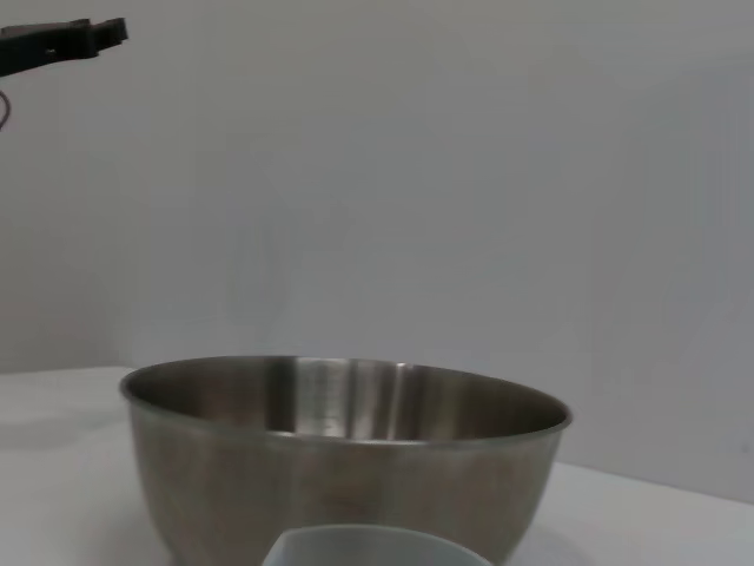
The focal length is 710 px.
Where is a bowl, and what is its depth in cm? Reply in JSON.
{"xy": [257, 447], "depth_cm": 29.3}
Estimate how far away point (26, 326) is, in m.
0.995
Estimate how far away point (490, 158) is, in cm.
62.6
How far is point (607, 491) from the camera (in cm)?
54.9
